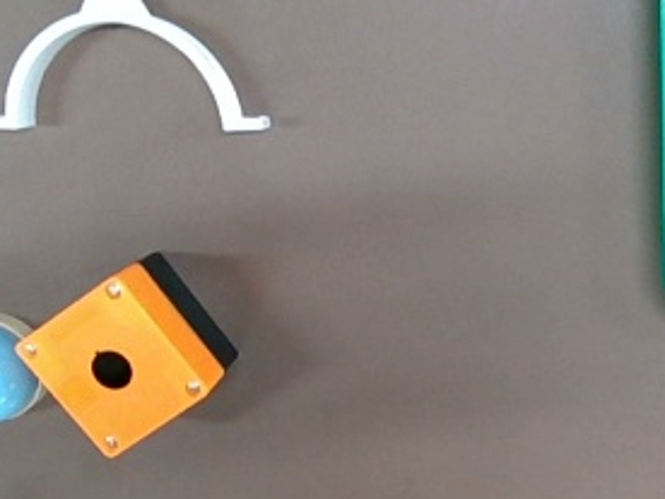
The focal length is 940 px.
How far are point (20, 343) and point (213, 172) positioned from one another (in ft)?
0.448

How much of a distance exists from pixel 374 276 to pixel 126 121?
6.25 inches

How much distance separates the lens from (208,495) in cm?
59.3

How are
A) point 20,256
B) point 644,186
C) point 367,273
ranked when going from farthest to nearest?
point 20,256 → point 367,273 → point 644,186

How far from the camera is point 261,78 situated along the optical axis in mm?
534

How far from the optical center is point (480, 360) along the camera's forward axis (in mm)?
544

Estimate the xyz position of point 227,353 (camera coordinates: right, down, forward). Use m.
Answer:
(-0.059, 0.061, 0.555)

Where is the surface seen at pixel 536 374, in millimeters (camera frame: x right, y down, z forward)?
(120, 74, 539)

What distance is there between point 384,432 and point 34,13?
0.298 meters

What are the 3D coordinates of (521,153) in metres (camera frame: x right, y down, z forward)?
(0.104, -0.053, 0.516)

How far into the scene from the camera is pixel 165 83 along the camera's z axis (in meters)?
0.544

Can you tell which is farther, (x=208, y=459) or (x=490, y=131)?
(x=208, y=459)

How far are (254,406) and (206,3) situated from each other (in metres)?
0.228

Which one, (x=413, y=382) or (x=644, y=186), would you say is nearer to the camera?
(x=644, y=186)

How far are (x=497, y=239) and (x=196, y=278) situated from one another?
6.90 inches

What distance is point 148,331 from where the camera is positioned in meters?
0.509

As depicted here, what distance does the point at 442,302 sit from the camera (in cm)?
54.1

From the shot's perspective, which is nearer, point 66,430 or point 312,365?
point 312,365

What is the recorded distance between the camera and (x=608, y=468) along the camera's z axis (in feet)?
1.780

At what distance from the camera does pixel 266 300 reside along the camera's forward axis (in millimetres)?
560

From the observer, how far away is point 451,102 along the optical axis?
51.7 cm

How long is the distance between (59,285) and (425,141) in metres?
0.230

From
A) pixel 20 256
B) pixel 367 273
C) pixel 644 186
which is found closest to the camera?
pixel 644 186
